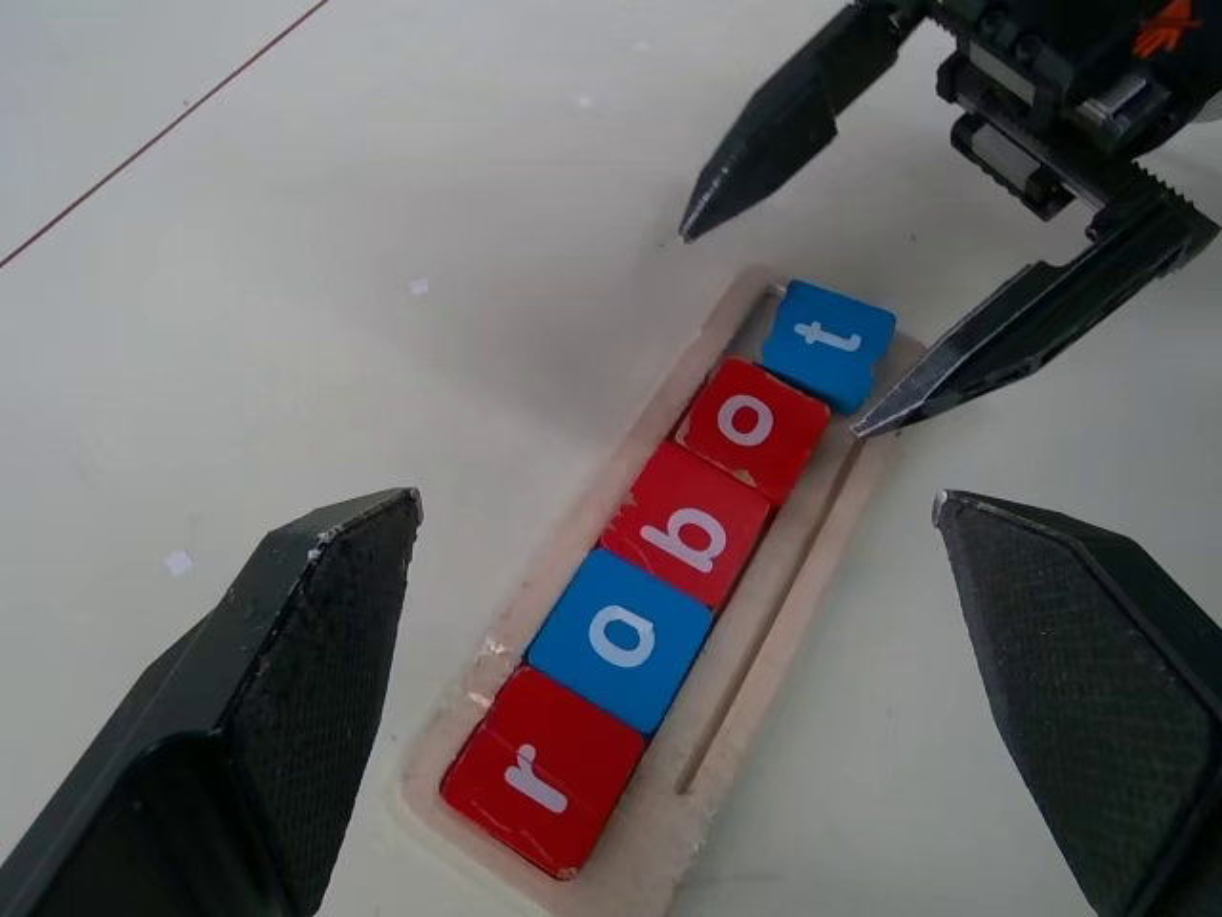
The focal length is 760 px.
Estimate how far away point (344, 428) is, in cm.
18.3
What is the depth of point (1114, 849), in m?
0.067
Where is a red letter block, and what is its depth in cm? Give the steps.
Pixel: (753, 425)
Endpoints: (697, 395), (808, 460)
Size in the image = sqrt((808 - 697)^2 + (460 - 395)^2) = 129 px
Real size ≈ 3.1 cm
Depth = focal length * real size / size in the image = 760 * 3.1 / 129 = 18.3 cm
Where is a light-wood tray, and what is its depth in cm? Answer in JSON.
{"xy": [652, 841], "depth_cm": 14.7}
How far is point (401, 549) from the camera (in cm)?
9.9
